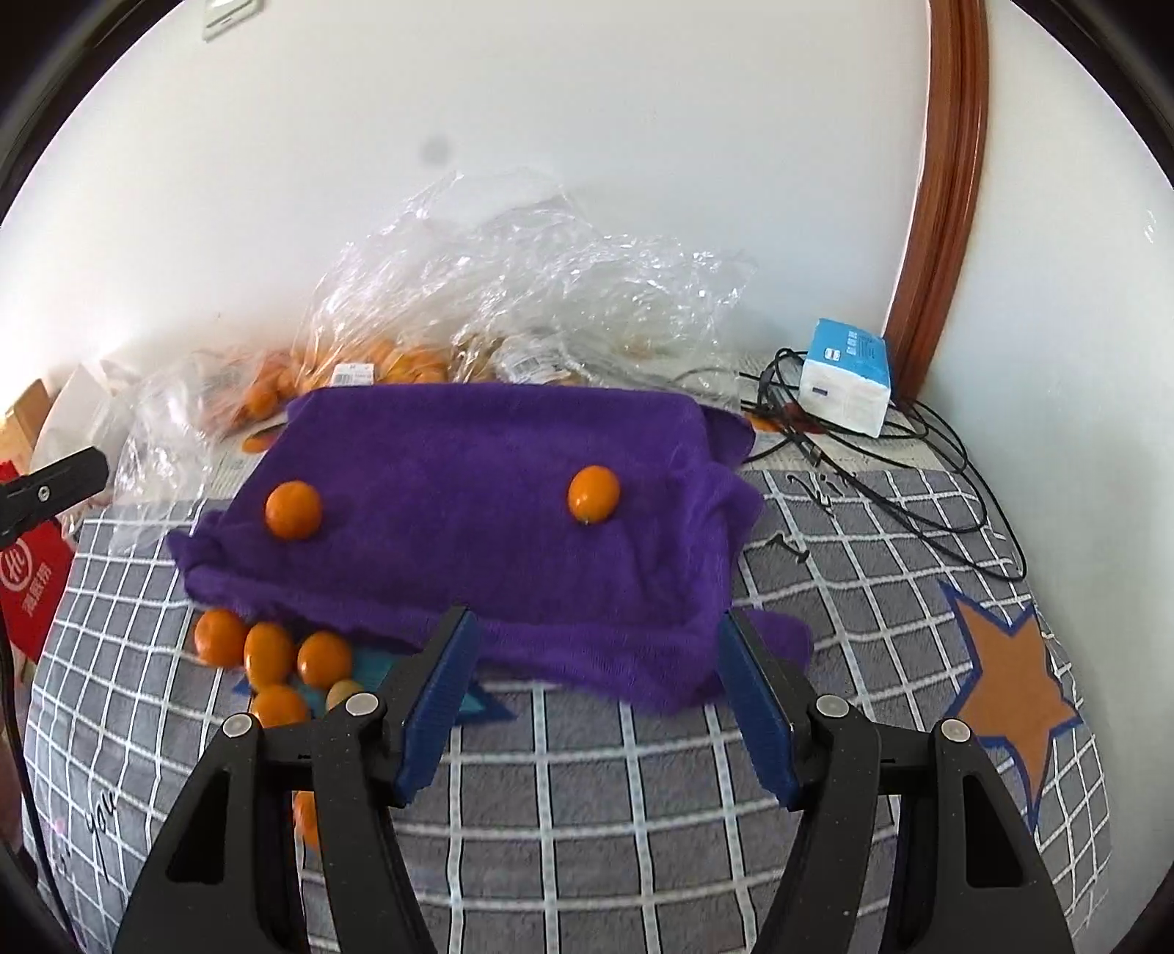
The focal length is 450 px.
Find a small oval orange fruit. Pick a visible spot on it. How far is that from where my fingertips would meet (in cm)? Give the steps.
Where the fingertips would meet: at (599, 624), depth ≈ 12.9 cm
Small oval orange fruit: at (593, 494), depth ≈ 27.5 cm
Forward = object depth − fingertip depth = 27.5 − 12.9 = 14.6 cm
Right of the fingertips ≈ -0.3 cm
Down from the fingertips ≈ -3.9 cm
Distance = √(forward² + right² + down²) = √(14.6² + (-0.3)² + (-3.9)²) = 15.1 cm
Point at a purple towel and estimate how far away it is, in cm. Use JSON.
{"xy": [442, 485], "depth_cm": 31.1}
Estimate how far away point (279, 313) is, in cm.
40.6
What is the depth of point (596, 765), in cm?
18.8
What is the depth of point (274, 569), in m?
0.237
